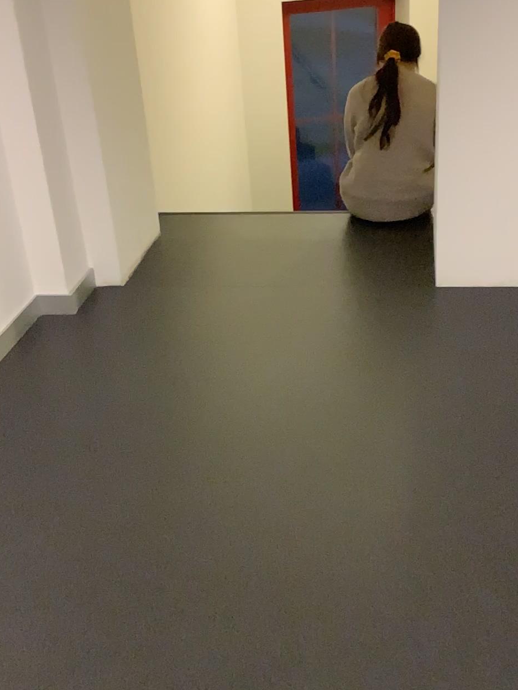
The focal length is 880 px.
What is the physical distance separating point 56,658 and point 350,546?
2.23ft

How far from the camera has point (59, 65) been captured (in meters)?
3.08

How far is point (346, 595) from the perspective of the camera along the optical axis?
75.6 inches

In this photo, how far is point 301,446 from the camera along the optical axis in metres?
2.43

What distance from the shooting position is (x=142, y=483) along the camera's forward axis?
2327 millimetres

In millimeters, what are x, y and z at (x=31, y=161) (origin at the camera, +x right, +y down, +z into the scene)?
(-781, -632, 3009)

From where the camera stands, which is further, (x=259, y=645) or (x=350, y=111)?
(x=350, y=111)

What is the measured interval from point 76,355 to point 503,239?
1.56m

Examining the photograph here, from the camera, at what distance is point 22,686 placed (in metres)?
1.76

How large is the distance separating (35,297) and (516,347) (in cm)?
171

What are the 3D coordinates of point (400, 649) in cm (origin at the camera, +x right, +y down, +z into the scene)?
(28, 60, 178)

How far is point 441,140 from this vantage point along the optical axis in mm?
3017

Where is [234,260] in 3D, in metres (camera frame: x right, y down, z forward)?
(-0.10, -0.35, 3.65)

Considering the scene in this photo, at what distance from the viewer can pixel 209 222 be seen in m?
4.10

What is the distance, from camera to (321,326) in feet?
10.0

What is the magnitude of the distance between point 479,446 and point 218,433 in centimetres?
72

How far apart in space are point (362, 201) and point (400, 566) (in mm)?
2211

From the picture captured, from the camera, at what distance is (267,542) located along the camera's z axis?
6.85ft

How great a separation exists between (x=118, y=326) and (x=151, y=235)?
0.83 metres
